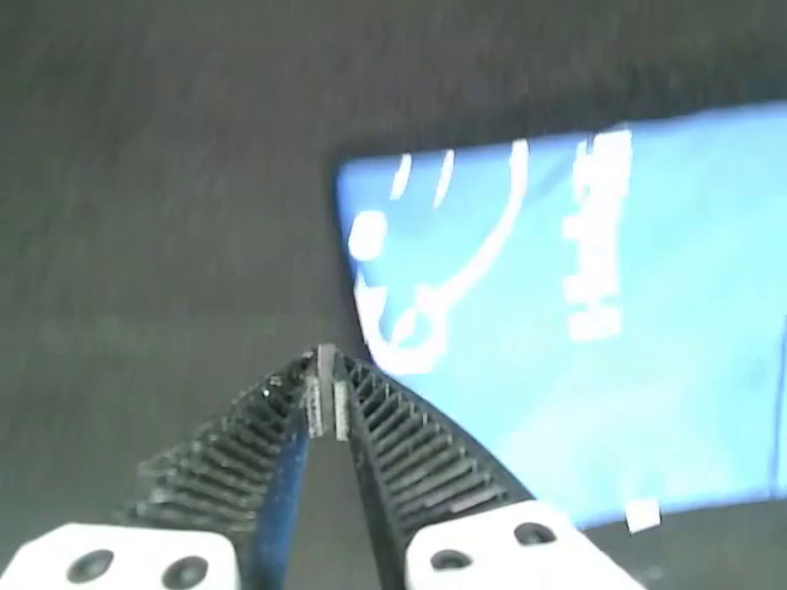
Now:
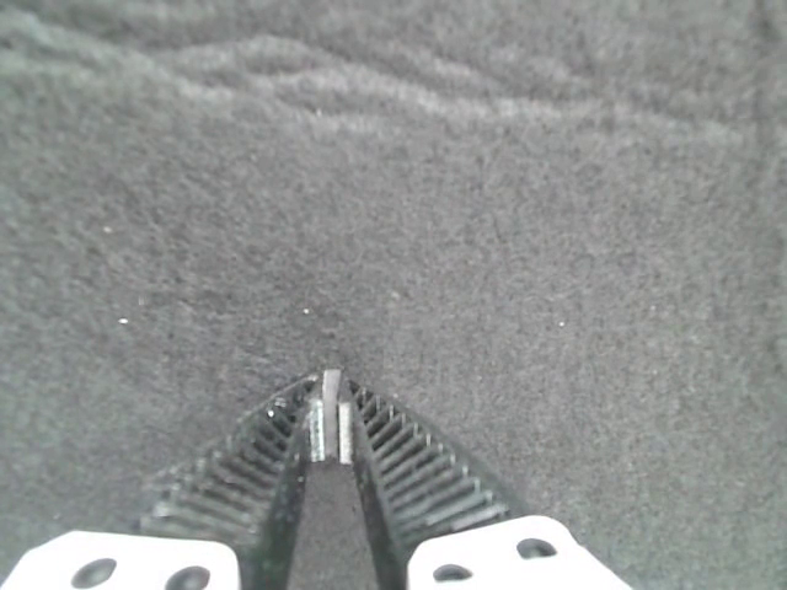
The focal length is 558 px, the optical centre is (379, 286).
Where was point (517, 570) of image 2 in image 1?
on the gripper
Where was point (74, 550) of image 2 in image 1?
on the gripper
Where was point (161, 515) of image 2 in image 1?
on the gripper
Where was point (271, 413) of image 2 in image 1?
on the gripper
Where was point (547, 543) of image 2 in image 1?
on the gripper
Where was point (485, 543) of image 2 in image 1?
on the gripper
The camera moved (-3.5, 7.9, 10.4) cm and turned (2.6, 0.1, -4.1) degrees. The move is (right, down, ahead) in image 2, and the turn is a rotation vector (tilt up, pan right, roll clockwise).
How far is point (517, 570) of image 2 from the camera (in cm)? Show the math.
Same point in image 1: it moves with the camera, so can't triangulate
Depth by eye ~ 7.0 cm
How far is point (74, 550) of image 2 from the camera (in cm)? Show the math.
Same point in image 1: it moves with the camera, so can't triangulate
Depth by eye ~ 7.0 cm
